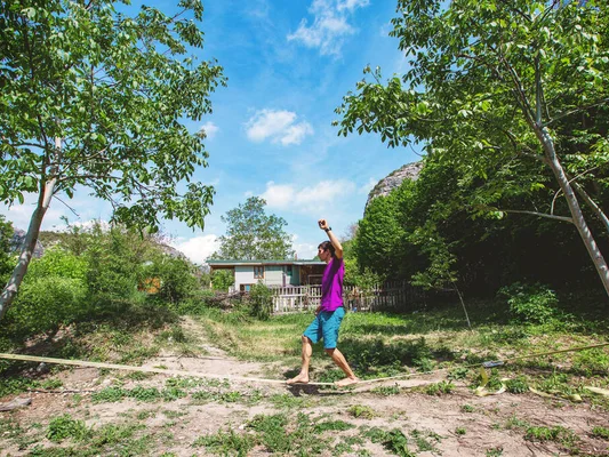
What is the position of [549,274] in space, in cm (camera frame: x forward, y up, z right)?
(1264, -176, 930)

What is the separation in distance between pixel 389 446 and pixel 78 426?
3.04 m

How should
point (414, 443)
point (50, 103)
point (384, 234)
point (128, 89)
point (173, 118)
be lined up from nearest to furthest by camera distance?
point (414, 443) < point (50, 103) < point (128, 89) < point (173, 118) < point (384, 234)

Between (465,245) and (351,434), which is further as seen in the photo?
(465,245)

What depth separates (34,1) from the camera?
3879 millimetres

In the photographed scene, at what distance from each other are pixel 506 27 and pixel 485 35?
0.81ft

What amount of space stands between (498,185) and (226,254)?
150 ft

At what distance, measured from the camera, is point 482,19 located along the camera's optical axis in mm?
4261

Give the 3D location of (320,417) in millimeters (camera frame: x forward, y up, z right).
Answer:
(3313, -1878, 161)

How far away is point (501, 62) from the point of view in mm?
4450

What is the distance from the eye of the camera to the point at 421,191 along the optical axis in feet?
56.2

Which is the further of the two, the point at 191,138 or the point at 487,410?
the point at 191,138

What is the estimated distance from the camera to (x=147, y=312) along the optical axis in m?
8.34

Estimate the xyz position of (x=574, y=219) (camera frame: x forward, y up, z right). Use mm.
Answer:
(4475, 114, 3632)

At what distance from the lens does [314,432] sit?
303cm

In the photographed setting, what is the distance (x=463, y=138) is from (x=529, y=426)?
11.2 ft

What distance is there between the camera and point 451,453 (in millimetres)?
2547

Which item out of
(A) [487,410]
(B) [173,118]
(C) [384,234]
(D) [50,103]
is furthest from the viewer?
(C) [384,234]

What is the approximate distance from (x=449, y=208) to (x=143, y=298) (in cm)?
1203

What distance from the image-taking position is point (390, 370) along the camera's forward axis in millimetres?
5046

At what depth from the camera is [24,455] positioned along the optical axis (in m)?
2.96

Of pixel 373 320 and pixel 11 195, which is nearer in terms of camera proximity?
pixel 11 195

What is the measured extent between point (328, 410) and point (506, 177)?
831 centimetres
